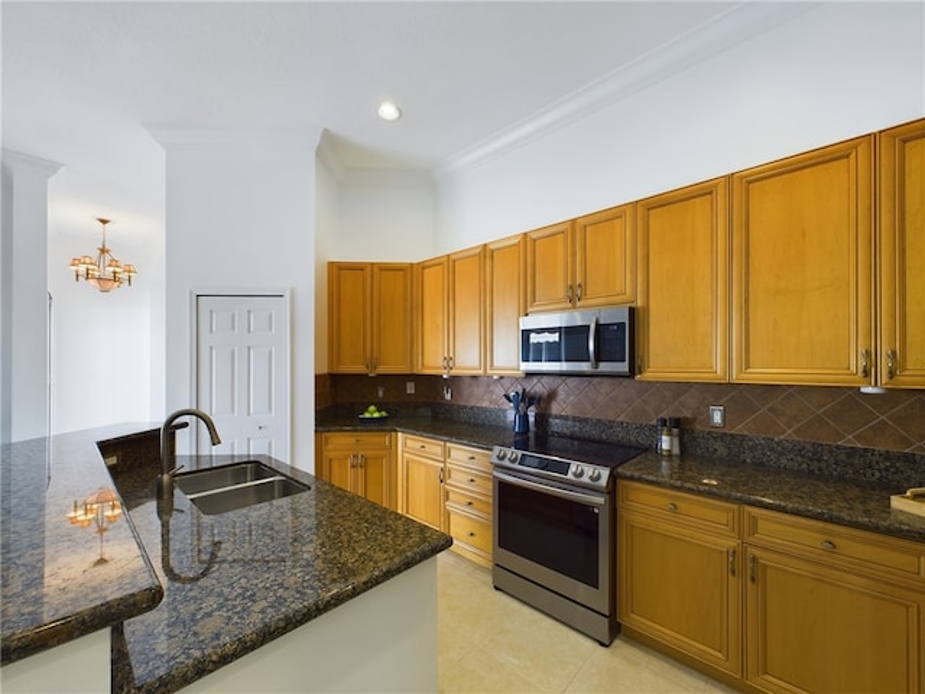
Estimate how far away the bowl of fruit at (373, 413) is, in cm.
375.2
